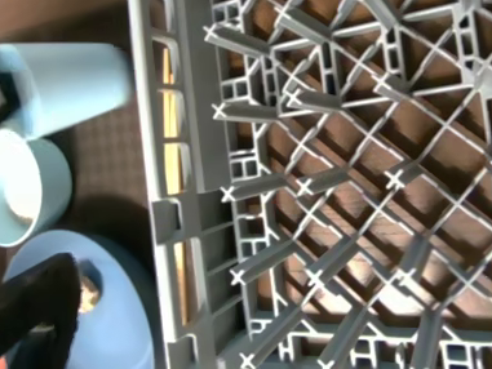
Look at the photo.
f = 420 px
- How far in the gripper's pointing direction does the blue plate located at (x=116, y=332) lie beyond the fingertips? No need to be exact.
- 0.23 meters.
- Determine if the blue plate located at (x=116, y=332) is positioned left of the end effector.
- Yes.
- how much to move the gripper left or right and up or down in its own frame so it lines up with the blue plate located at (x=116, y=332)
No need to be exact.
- 0.18 meters left / 0.29 meters down.
